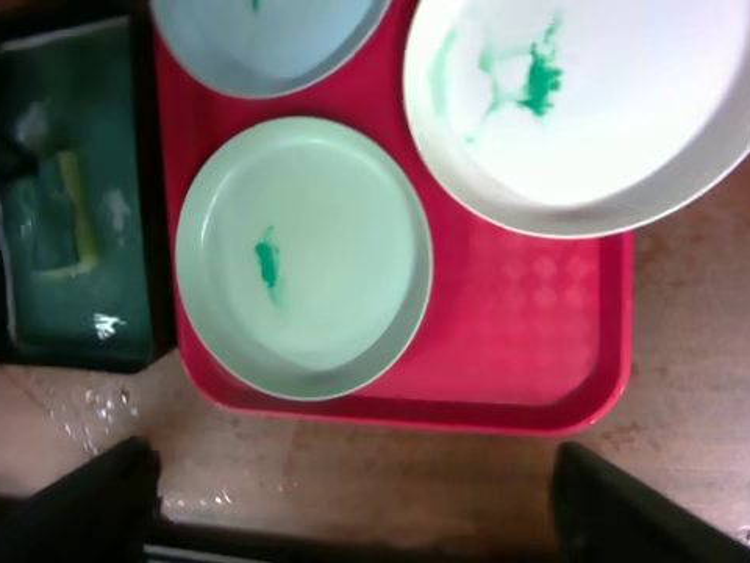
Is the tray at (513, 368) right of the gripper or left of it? right
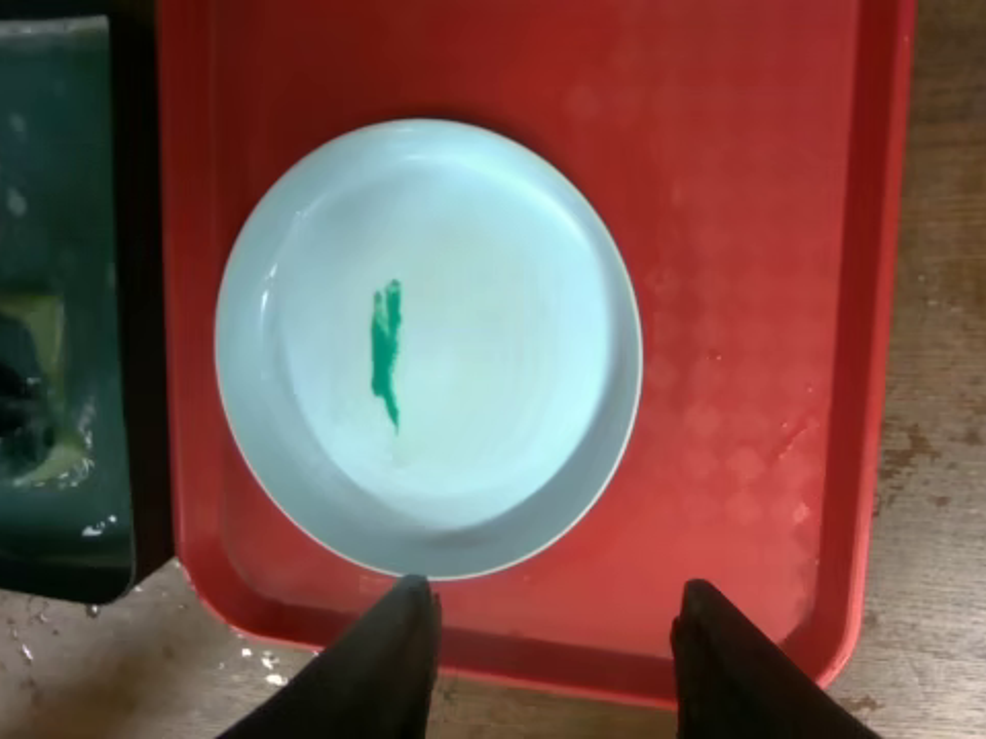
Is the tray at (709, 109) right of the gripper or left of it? right
